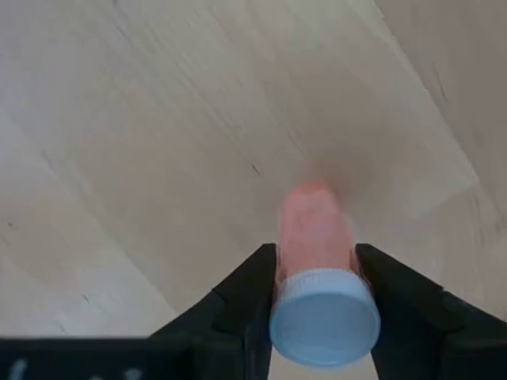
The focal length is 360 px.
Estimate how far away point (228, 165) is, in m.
0.141
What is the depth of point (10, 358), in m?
0.034
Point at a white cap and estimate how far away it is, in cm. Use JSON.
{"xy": [324, 324], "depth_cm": 7.7}
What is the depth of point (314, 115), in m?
0.131
